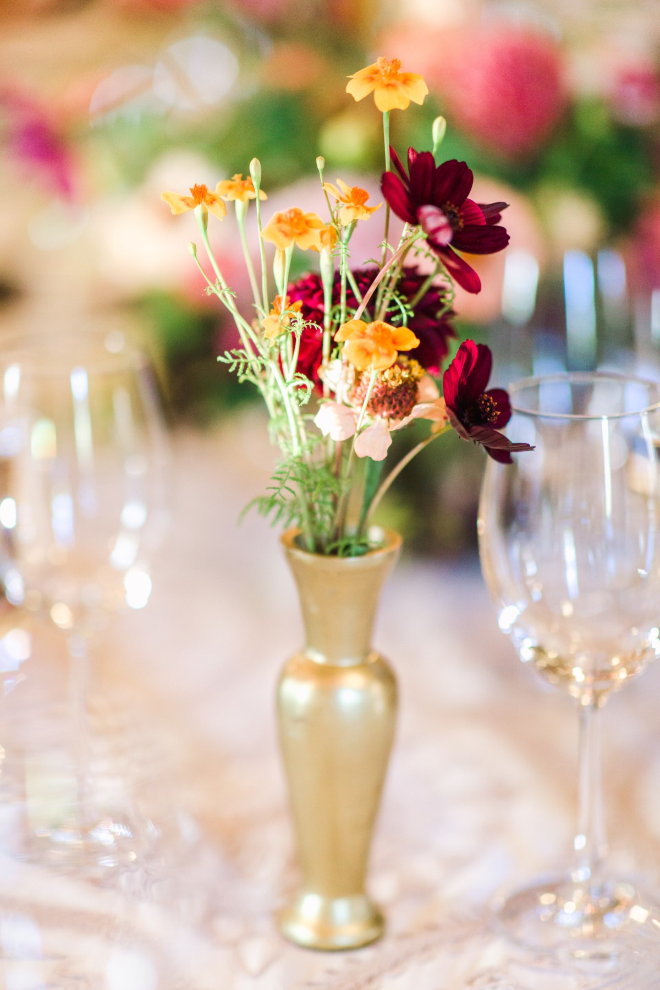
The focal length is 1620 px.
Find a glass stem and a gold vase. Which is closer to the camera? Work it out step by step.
Glass stem: pixel (80, 718), depth ≈ 71.9 cm
Gold vase: pixel (336, 743), depth ≈ 63.0 cm
Comparison: 63.0 < 71.9
Closer to the camera: gold vase
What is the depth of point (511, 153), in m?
0.922
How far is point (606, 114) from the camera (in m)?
0.928
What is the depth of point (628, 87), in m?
0.919
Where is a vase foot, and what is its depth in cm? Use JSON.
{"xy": [330, 922], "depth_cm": 64.8}
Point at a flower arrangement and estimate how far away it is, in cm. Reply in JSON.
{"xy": [360, 328], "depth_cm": 55.4}
